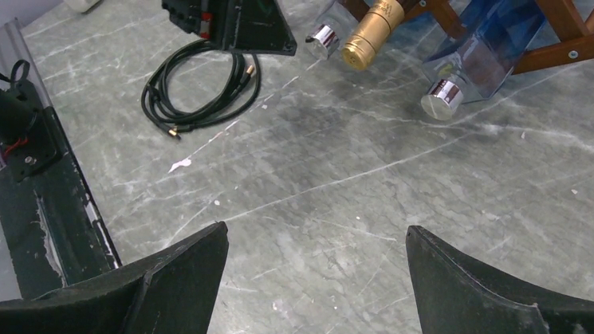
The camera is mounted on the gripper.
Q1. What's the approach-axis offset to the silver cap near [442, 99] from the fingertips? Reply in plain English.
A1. The approach-axis offset between the TCP and the silver cap near [442, 99] is 18.5 centimeters.

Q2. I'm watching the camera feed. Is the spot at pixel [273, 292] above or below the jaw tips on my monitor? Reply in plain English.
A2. The spot at pixel [273, 292] appears below the jaw tips in the photo.

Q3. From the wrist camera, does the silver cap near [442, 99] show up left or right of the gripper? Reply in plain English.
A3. To center on the silver cap near [442, 99], the arm must translate right.

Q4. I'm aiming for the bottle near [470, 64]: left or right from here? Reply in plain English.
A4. With respect to the fingers, the bottle near [470, 64] is located on the right.

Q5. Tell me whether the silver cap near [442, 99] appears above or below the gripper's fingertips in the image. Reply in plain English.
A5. The silver cap near [442, 99] appears above the gripper's fingertips in the image.

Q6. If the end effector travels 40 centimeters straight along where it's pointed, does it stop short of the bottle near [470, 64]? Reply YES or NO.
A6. NO

